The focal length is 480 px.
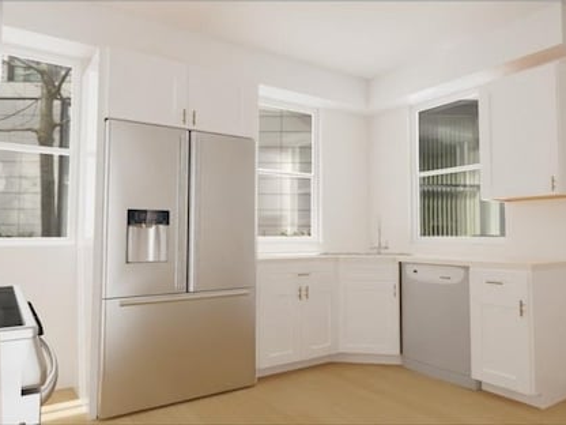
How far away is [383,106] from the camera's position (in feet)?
15.1

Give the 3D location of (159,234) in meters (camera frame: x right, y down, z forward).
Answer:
(-0.77, 0.14, 3.05)

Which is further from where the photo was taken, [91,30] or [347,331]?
[347,331]

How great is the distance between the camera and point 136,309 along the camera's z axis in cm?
296

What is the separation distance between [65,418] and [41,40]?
2355 millimetres

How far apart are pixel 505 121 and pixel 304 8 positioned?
1.62 metres

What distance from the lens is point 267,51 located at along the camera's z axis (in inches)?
158

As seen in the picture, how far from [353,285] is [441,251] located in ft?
2.89

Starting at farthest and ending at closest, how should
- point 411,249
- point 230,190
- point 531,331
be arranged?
point 411,249 > point 230,190 > point 531,331

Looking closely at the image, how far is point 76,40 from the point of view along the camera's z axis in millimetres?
3206

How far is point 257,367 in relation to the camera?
3.49m

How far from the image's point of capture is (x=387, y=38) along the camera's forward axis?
3.73 metres

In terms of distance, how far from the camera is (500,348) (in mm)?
3024

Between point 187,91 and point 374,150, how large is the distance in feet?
7.48

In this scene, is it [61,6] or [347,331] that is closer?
[61,6]

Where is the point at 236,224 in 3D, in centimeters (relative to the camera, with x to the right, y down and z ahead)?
(-32, 8, 335)

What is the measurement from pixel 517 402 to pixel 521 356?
32 centimetres

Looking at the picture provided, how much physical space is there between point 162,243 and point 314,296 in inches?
53.5

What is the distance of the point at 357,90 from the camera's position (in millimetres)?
4596

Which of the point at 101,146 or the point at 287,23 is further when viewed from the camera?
the point at 287,23

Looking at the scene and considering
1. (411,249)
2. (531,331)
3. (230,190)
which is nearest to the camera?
(531,331)

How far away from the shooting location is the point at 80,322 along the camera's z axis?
3.27m

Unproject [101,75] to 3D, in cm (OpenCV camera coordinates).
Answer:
(-112, -85, 302)
